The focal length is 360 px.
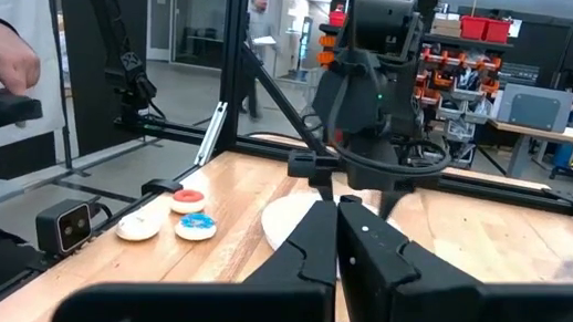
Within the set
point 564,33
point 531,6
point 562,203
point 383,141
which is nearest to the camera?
point 383,141

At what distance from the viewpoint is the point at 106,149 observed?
9.371 ft

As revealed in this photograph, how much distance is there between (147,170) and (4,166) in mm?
813

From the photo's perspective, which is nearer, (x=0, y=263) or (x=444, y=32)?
(x=0, y=263)

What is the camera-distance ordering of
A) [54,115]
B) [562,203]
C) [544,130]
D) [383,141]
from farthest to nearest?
[54,115] → [544,130] → [562,203] → [383,141]

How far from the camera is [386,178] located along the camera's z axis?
35.5 cm

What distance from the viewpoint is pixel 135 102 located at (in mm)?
815

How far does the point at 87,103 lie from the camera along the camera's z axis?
8.462 feet

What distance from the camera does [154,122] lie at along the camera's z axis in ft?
2.731

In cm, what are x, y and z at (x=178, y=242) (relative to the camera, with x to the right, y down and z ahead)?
(-13.0, 9.9, 44.1)

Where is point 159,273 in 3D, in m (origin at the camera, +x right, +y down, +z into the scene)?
(-0.133, 0.118, 0.384)

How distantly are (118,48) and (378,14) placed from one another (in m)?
0.581

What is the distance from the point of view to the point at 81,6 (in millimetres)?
2315

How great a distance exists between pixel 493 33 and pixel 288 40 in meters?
2.699

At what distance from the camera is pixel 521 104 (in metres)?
1.965

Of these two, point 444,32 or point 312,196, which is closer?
point 312,196

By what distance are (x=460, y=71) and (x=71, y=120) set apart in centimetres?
256.2

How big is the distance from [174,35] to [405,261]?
503.2cm

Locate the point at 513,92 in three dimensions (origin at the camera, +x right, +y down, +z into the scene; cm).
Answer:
(129.5, -39.1, 196.9)

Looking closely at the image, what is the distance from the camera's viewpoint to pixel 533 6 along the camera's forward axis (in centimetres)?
376.4

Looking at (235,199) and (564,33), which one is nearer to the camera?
(235,199)

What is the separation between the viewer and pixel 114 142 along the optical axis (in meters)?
2.885

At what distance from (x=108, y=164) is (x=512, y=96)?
8.944ft
